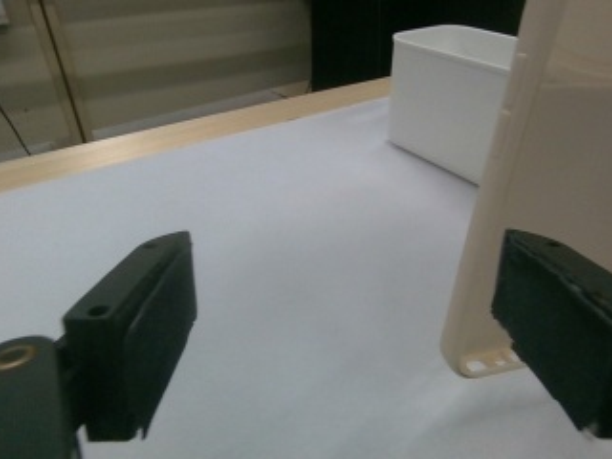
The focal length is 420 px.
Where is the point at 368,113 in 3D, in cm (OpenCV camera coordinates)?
(6.7, -12.4, 44.5)

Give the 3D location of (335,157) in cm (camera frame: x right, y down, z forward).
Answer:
(2.6, -6.3, 36.4)

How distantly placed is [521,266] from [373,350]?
0.417 ft

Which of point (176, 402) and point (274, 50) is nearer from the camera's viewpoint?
point (176, 402)

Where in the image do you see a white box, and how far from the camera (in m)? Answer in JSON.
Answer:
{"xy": [448, 98], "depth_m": 0.318}

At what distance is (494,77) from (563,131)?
0.17m

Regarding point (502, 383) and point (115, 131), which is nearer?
point (502, 383)

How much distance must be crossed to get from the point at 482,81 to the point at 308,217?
15.5 cm

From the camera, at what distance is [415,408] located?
0.597 ft

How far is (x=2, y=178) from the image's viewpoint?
34.9cm

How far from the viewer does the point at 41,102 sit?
1.21 meters

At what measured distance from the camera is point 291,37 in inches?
64.53

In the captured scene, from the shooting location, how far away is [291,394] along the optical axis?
0.18 metres

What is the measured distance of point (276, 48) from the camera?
162.2cm

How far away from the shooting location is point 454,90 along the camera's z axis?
31.2 cm

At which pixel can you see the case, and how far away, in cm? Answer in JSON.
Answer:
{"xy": [590, 161], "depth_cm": 14.6}

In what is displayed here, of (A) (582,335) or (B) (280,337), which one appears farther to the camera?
(B) (280,337)

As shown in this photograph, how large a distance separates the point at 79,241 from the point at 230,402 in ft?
0.50

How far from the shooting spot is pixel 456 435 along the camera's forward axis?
0.17 meters
